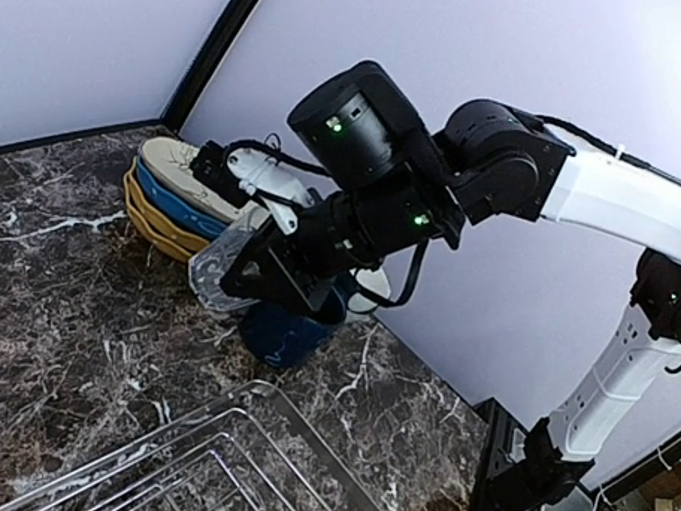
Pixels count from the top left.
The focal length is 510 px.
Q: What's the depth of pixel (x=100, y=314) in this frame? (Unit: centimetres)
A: 44.8 centimetres
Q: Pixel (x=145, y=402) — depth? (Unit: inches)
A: 16.2 inches
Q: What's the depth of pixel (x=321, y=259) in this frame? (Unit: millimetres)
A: 373 millimetres
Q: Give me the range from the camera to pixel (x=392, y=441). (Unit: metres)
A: 0.578 metres
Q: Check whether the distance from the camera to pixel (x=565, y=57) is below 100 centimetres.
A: Yes
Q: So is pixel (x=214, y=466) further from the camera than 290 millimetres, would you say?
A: Yes
